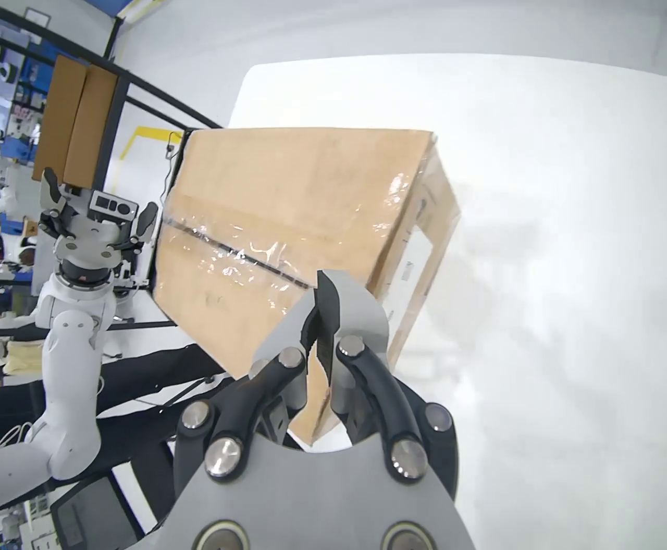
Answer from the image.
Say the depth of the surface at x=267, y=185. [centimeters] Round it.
About 23 cm.
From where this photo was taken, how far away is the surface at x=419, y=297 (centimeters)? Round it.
Close to 28 cm.
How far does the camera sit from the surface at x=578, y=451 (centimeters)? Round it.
It's roughly 22 cm from the lens.
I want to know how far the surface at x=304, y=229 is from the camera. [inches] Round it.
8 in or so.
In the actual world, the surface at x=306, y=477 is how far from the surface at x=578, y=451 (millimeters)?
The distance is about 319 mm.
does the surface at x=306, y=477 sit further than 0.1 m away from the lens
Nope
